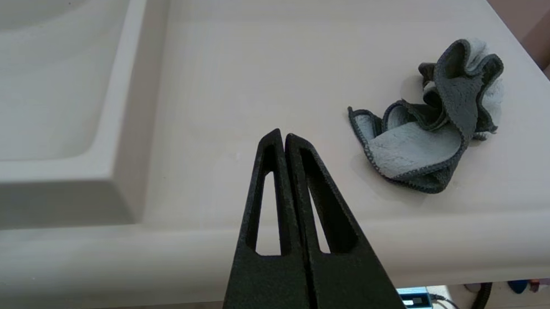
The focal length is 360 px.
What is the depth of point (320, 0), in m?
0.415
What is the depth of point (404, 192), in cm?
27.4
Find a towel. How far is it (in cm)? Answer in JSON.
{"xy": [437, 118], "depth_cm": 26.5}
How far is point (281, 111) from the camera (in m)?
0.318
